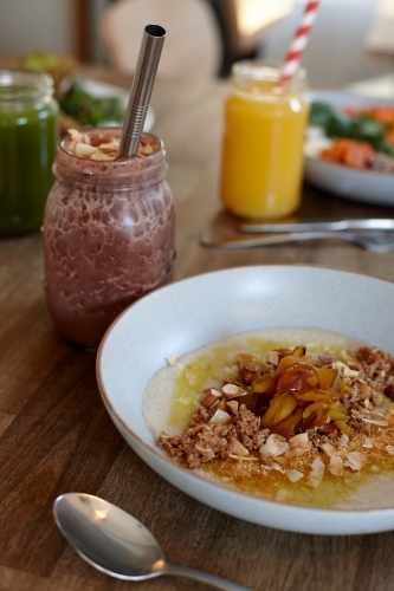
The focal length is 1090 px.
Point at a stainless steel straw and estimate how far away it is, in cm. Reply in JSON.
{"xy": [141, 89], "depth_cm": 64.2}
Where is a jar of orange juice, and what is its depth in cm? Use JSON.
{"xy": [263, 142], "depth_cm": 87.2}
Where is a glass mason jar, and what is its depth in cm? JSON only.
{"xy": [104, 236], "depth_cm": 67.9}
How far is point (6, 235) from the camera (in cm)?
84.7
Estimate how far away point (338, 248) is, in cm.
86.8
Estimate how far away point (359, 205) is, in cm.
94.9
